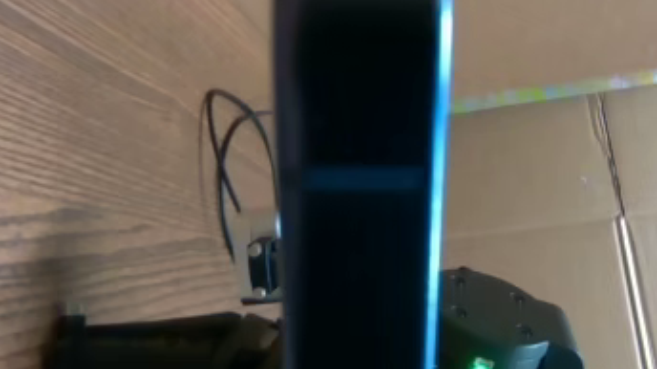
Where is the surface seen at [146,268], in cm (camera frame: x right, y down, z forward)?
(-11.5, 5.3, 40.2)

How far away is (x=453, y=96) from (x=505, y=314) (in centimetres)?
81.2

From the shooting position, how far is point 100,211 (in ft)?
1.188

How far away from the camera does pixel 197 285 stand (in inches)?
18.41

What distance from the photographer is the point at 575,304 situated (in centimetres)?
97.3

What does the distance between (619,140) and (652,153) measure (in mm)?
54

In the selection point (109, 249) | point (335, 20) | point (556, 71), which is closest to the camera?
point (335, 20)

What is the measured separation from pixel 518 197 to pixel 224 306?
65.9 centimetres

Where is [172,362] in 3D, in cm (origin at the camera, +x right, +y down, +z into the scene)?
(-6.7, 7.7, 27.5)

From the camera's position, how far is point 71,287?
328 millimetres

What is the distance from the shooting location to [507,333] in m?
0.236

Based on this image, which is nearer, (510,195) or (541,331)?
(541,331)

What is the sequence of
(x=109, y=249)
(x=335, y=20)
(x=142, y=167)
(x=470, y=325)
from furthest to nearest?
(x=142, y=167)
(x=109, y=249)
(x=470, y=325)
(x=335, y=20)

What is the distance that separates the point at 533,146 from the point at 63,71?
842mm

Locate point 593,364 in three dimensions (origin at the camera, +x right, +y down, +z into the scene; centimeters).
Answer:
(41.5, 28.2, 95.3)

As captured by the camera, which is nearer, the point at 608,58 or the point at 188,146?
the point at 188,146

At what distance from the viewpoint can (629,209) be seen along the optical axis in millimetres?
974

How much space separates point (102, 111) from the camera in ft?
1.245

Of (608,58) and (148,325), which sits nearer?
(148,325)

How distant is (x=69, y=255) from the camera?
0.330 m

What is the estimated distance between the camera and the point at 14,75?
308 millimetres

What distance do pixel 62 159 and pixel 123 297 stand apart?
0.089 meters

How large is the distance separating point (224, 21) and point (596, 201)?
688 millimetres
